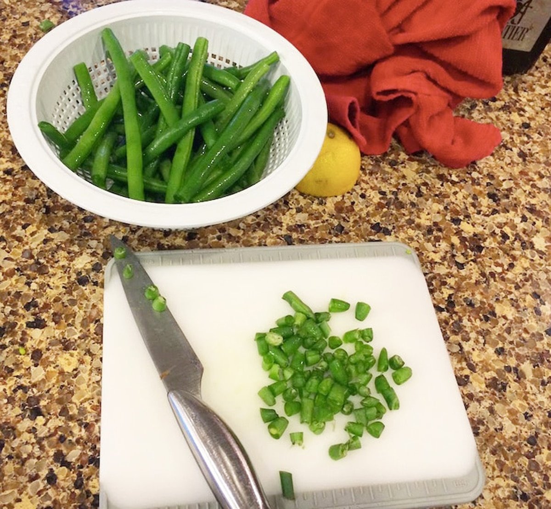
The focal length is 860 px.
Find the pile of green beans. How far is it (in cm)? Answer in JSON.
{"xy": [173, 124], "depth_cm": 61.0}
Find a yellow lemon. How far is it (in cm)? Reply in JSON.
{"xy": [333, 165], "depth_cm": 62.9}
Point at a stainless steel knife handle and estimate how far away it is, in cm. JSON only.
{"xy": [217, 453], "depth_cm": 51.0}
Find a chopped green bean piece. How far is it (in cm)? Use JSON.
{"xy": [297, 304], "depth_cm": 58.8}
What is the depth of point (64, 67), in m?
0.607
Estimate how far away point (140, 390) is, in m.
0.555
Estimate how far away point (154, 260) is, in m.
0.598
